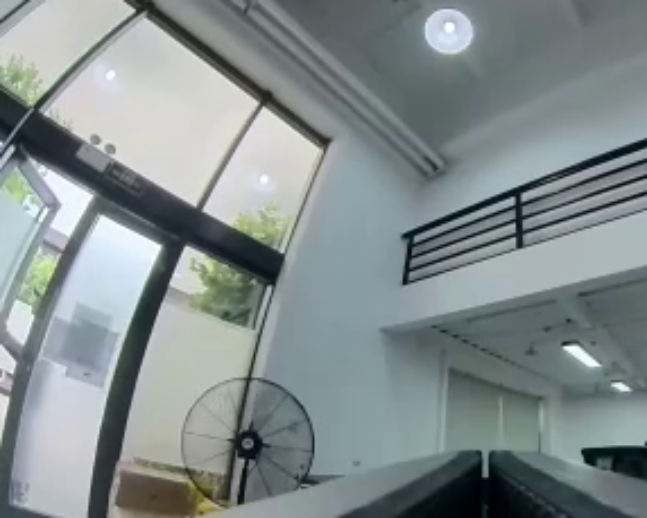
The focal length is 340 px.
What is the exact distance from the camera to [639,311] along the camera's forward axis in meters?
2.435

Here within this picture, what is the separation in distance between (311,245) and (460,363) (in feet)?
8.442

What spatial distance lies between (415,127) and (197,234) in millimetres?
3326

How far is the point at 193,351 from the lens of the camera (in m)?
3.054

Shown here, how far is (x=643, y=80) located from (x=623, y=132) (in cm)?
85.3

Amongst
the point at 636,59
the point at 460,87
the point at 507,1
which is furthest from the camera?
the point at 460,87

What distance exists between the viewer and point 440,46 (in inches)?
128.83

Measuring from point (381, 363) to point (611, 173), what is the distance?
3.031 meters

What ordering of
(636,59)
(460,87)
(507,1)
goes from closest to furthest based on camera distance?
(636,59), (507,1), (460,87)

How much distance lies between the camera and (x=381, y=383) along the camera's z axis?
11.451ft

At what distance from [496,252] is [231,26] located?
378.5cm

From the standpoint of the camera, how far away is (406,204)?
14.875 ft

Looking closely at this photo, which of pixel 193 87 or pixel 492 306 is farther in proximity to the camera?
pixel 193 87

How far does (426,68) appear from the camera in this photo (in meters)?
4.523

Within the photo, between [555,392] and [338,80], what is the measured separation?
6694 millimetres

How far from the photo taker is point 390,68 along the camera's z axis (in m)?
4.741

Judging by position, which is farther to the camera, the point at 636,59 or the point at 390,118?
the point at 390,118

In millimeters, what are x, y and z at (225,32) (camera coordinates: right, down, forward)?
(-1226, -2379, 3603)

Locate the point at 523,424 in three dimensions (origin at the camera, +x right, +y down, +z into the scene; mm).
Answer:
(3326, 3038, 4918)

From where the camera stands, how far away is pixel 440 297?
126.11 inches

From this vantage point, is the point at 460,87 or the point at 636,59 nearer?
the point at 636,59

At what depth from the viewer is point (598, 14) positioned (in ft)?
9.716

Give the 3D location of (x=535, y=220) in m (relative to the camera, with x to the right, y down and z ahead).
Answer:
(1.967, -0.406, 2.810)
